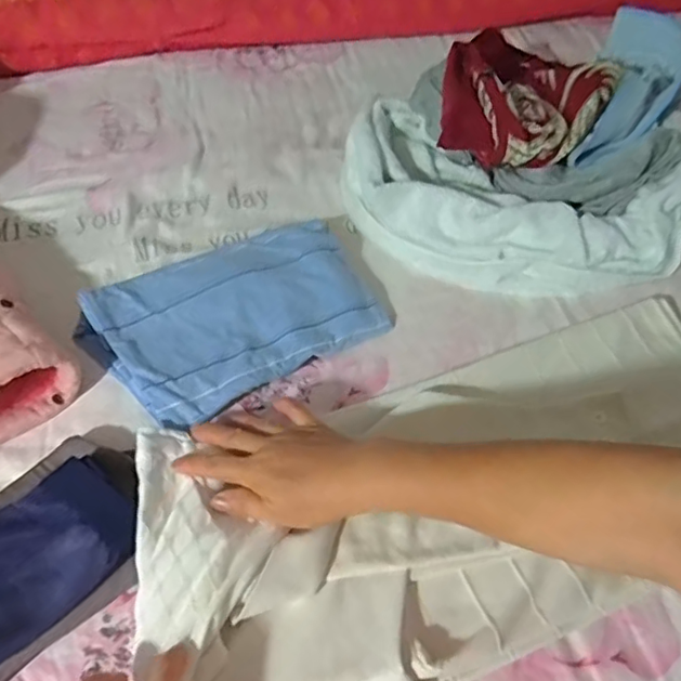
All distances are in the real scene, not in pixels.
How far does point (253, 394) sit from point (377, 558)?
0.194 metres

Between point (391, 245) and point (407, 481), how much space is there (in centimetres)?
32.1

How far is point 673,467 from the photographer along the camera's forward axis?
1.031 feet

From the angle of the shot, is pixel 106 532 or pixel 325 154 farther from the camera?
pixel 325 154

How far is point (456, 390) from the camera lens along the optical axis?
1.782 feet

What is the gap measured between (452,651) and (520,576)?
0.077 meters

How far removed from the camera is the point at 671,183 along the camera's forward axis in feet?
2.000

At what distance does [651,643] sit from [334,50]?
0.846 metres

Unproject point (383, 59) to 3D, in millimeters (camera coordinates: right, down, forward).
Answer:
(67, -388, 906)

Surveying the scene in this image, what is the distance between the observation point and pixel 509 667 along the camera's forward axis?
40.3 cm

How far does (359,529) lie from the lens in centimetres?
46.3

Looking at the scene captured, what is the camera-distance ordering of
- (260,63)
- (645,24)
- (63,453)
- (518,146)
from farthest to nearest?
(260,63)
(645,24)
(518,146)
(63,453)

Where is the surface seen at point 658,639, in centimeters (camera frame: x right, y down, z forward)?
(23.6, 22.2, 40.6)

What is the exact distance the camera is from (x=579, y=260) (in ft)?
2.006

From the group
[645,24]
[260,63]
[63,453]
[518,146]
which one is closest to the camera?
[63,453]

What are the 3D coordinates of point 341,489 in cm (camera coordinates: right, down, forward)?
(0.2, 10.5, 41.9)

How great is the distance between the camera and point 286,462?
0.445m

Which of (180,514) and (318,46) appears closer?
(180,514)

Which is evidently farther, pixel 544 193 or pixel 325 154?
pixel 325 154

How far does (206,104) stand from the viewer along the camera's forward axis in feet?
2.810

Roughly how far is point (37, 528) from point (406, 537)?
0.874ft

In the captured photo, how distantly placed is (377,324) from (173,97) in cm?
46.1

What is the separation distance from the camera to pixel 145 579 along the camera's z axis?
0.435 m
